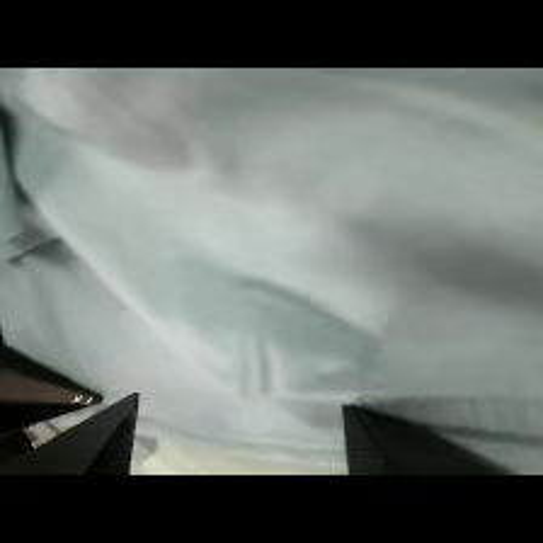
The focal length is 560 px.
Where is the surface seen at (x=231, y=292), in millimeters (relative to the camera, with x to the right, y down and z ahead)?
(-1, -3, 178)

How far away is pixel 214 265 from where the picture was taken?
0.177 metres

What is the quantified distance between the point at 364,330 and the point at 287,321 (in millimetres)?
28

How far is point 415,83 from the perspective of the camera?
100 millimetres

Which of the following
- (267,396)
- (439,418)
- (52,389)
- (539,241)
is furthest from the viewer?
(52,389)

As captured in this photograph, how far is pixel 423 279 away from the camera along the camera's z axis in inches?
4.81

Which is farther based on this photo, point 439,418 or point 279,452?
point 279,452

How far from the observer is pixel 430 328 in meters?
0.128

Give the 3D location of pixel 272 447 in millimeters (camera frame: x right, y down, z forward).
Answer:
(14, 57, 218)

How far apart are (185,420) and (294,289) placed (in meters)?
0.135

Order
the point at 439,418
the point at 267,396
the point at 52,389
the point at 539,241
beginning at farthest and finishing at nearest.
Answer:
the point at 52,389, the point at 267,396, the point at 439,418, the point at 539,241

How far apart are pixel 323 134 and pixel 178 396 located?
6.50 inches

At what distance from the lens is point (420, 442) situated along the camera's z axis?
5.92 inches

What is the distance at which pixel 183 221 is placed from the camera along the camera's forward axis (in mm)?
175

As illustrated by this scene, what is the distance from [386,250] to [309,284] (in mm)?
29

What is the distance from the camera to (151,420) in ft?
0.993

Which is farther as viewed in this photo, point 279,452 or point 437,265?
point 279,452

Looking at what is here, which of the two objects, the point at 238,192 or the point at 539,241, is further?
the point at 238,192

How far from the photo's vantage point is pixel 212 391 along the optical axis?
0.750 ft

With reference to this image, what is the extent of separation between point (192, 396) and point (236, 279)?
0.090 m

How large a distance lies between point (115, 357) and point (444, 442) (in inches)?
7.24

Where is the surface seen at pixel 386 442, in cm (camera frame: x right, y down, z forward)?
(4.2, 4.0, 15.6)

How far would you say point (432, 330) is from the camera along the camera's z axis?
0.128 metres
